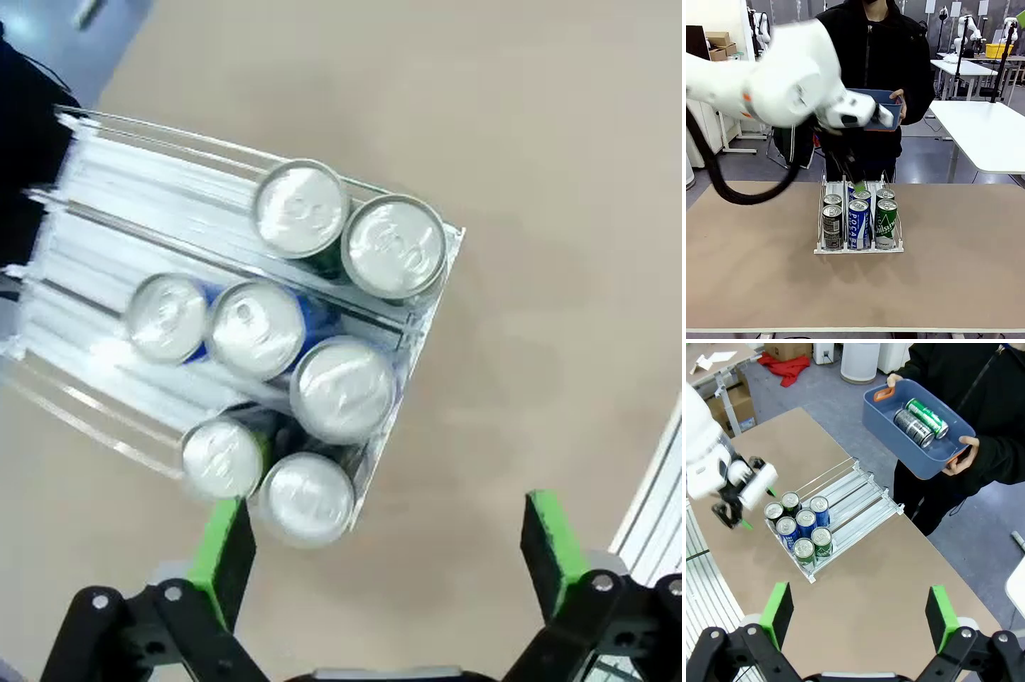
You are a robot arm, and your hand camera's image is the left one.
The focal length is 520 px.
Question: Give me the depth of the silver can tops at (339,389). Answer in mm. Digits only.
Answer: 252

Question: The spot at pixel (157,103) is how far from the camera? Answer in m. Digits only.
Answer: 0.420

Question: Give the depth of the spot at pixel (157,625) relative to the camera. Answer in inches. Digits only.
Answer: 3.5

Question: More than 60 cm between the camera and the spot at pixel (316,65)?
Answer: No.

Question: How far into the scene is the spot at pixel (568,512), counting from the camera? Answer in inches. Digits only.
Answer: 14.5

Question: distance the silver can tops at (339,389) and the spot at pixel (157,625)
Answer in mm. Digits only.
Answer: 170

